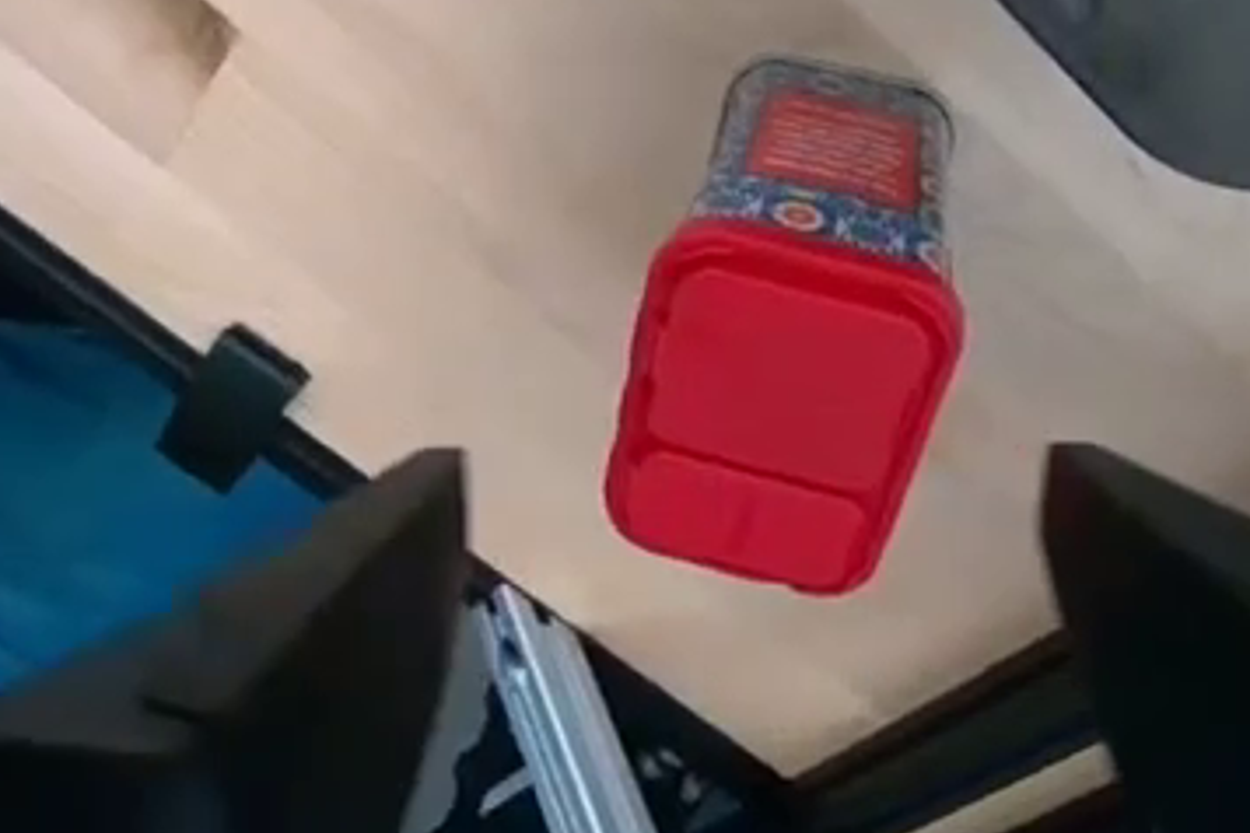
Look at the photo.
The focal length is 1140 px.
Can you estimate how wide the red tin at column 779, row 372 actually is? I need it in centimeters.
That'd be about 4.7 centimeters.
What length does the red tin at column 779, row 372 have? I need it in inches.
Approximately 3.9 inches.
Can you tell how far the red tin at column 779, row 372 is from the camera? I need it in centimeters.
I'd say 17.1 centimeters.
